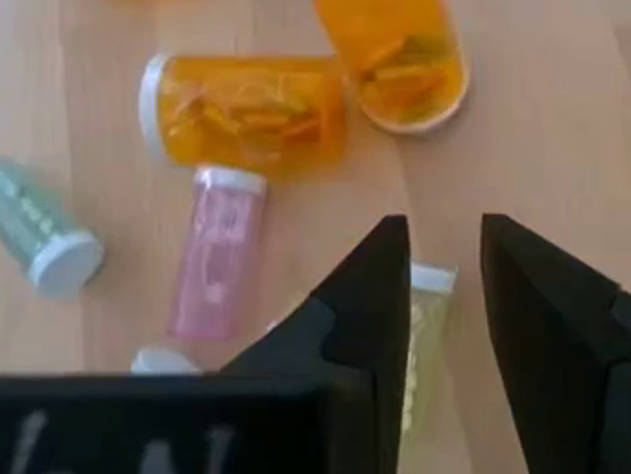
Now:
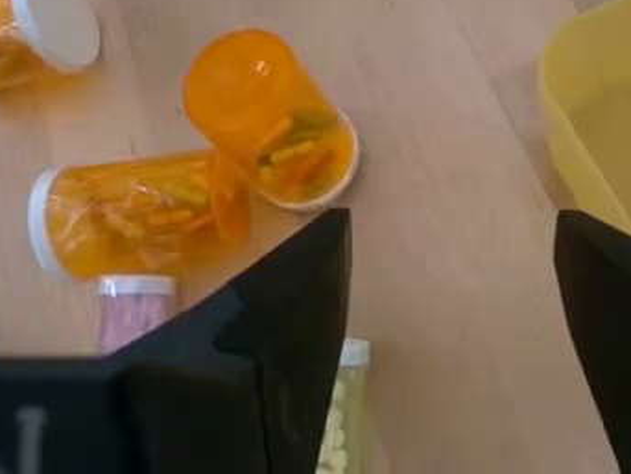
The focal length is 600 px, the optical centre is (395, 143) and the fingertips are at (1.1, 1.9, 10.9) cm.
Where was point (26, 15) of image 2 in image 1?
out of view
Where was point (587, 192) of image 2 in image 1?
out of view
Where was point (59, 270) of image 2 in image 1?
[162, 152]
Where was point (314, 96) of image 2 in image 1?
[438, 16]
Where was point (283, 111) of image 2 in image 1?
[402, 28]
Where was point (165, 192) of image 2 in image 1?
[271, 92]
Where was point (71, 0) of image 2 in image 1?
out of view
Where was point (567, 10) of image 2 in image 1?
out of view
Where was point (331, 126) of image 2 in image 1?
[444, 52]
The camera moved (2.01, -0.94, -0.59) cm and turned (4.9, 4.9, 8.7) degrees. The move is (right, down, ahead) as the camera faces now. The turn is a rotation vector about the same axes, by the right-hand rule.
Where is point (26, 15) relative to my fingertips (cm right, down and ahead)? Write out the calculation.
In image 1: out of view, so can't triangulate
Depth by eye ≈ 24.4 cm
Right of the camera ≈ -15.2 cm
Down from the camera ≈ -5.3 cm
Offset = (right, down, depth) - fingertips = (-15.2, -5.3, 24.4) - (1.1, 1.9, 10.9) = (-16.3, -7.2, 13.5) cm
Would closing now pinch that exact spot? no
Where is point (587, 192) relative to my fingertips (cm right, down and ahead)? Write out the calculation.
In image 1: out of view, so can't triangulate
Depth by eye ≈ 21.4 cm
Right of the camera = (x - centre x) × depth / focal length = (587 - 395) × 21.4 / 600 = 6.8 cm
Down from the camera = (y - centre y) × depth / focal length = (192 - 143) × 21.4 / 600 = 1.7 cm
Offset = (right, down, depth) - fingertips = (6.8, 1.7, 21.4) - (1.1, 1.9, 10.9) = (5.7, -0.2, 10.5) cm
Would closing now pinch that exact spot? no
